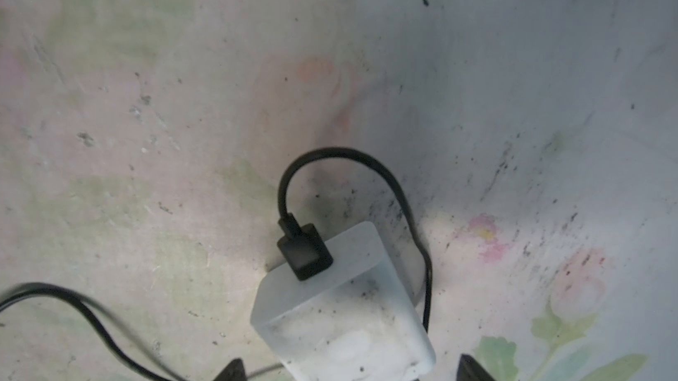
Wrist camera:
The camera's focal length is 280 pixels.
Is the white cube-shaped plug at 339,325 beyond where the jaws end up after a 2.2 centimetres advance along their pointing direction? nope
